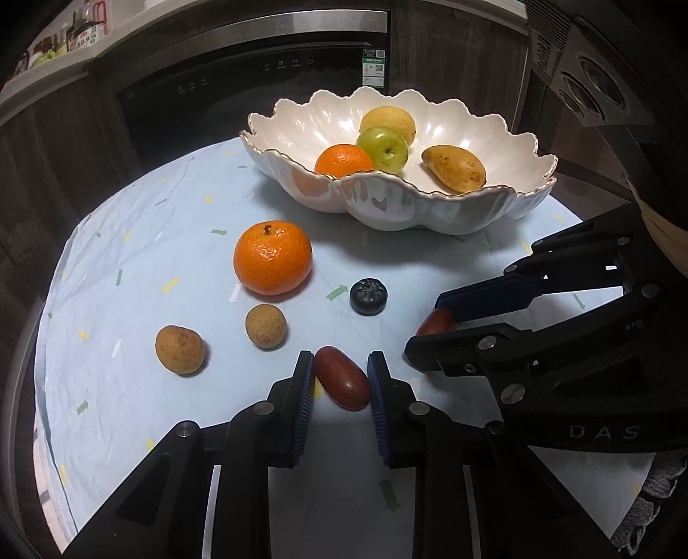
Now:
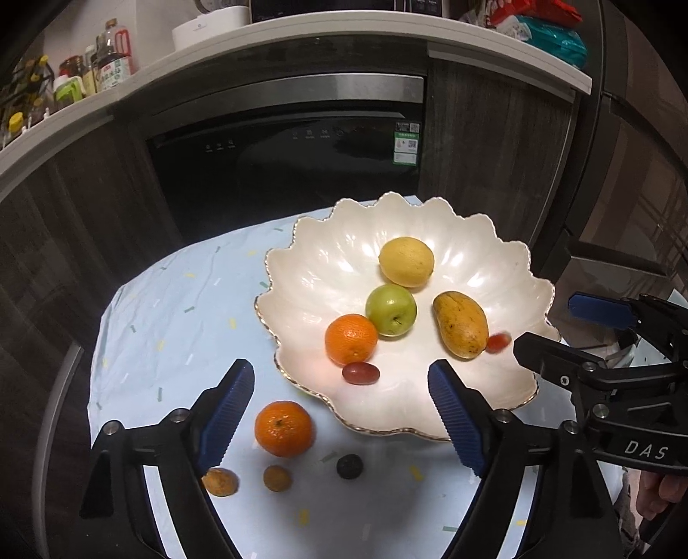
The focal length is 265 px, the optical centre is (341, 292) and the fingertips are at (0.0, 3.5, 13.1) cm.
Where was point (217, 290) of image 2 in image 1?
[192, 182]
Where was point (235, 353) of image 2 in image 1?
[212, 219]
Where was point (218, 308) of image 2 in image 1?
[193, 193]
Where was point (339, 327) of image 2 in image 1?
[331, 152]
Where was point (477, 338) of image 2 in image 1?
[474, 166]
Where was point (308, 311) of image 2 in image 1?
[291, 157]
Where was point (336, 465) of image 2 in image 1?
[350, 297]
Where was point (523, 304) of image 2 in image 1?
[511, 155]
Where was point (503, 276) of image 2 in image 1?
[486, 140]
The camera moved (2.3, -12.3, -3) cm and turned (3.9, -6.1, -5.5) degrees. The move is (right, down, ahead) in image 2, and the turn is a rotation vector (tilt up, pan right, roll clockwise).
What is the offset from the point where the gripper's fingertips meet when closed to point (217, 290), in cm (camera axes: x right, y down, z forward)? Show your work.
Same point in image 1: (192, 182)
Lens distortion: too large to triangulate
Depth ≈ 30.9 cm
Right of the camera ≈ -15.6 cm
Down from the camera ≈ -0.2 cm
From the fingertips = (right, down, depth) − fingertips = (-15.6, -0.2, 30.9) − (0.0, 3.5, 13.1) = (-15.6, -3.7, 17.8) cm
Between the fingers? no
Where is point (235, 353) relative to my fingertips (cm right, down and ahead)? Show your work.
Same point in image 1: (212, 219)
Lens distortion: too large to triangulate
Depth ≈ 25.1 cm
Right of the camera ≈ -10.8 cm
Down from the camera ≈ 6.3 cm
From the fingertips = (right, down, depth) − fingertips = (-10.8, 6.3, 25.1) − (0.0, 3.5, 13.1) = (-10.8, 2.8, 12.0) cm
Between the fingers? no
